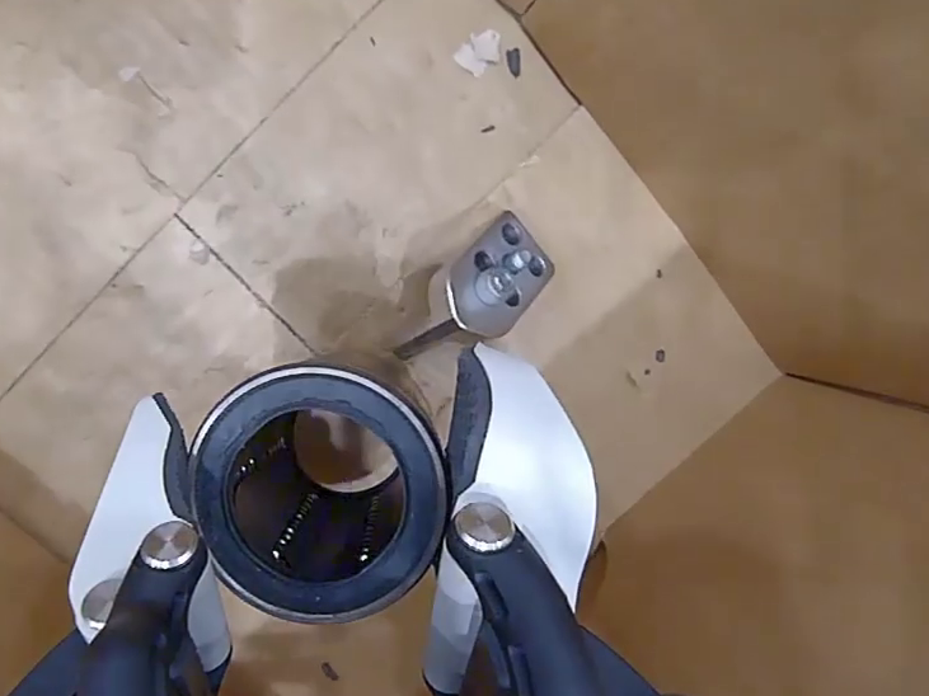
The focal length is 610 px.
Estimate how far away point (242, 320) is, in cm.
19.1
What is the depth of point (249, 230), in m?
0.186
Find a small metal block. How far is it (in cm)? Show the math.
Pixel: (496, 274)
Endpoints: (408, 359), (537, 244)
Apparent size = sqrt((537 - 408)^2 + (359 - 244)^2) = 173 px
Physical size: about 5.3 cm
Depth = focal length * physical size / apparent size = 610 * 5.3 / 173 = 18.7 cm
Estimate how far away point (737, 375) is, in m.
0.211
